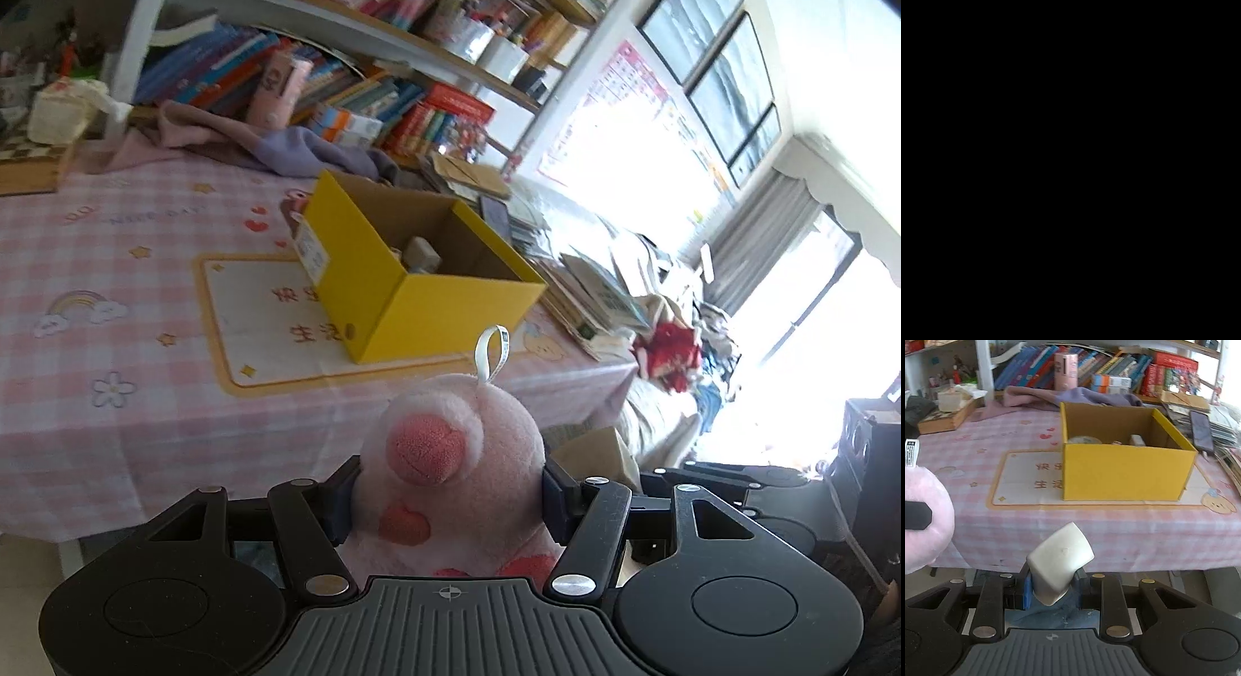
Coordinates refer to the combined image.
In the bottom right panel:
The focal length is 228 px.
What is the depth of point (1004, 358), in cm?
70.7
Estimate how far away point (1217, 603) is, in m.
0.82
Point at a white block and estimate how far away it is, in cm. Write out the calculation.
Pixel: (1061, 562)
Opposite edges: (1040, 543), (1071, 579)
Span in pixels = √((1071 - 1040)² + (579 - 543)²) = 48 px
Physical span ≈ 2.6 cm
Distance = focal length × physical span / span in pixels = 228 × 2.6 / 48 = 12.4 cm
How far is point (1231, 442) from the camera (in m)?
0.58
